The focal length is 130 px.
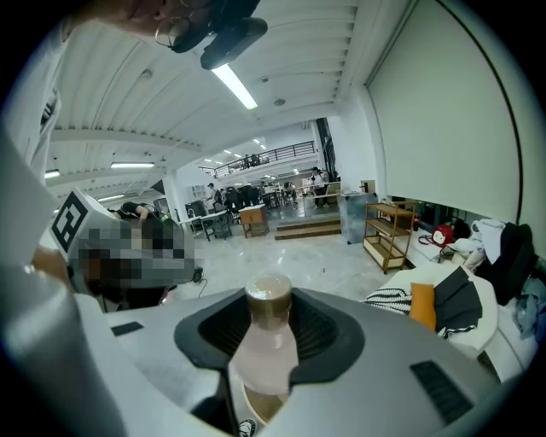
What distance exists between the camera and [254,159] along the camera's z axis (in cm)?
434.9

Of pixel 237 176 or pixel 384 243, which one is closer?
pixel 384 243

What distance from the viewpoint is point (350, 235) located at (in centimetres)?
191.1

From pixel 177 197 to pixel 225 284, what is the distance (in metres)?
3.876

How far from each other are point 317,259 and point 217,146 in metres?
3.656

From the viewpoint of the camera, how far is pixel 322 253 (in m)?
1.894

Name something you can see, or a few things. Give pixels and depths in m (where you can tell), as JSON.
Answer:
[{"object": "brown cap", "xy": [268, 295], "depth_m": 0.086}, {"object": "pale pink bottle", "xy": [264, 346]}]

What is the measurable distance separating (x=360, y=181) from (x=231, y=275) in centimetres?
282.9

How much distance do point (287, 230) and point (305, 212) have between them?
1.070 m

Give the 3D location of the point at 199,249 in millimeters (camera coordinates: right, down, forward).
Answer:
(-1717, 592, 2750)

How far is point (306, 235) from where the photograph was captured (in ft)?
8.584

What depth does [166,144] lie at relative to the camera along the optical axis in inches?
85.11

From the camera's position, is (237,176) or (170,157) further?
(237,176)

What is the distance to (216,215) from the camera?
133.83 inches

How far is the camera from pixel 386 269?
1.118 metres

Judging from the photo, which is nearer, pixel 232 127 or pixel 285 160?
pixel 232 127

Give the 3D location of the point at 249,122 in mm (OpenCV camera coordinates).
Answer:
(-567, -2470, 2638)

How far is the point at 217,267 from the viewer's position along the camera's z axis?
207.7cm
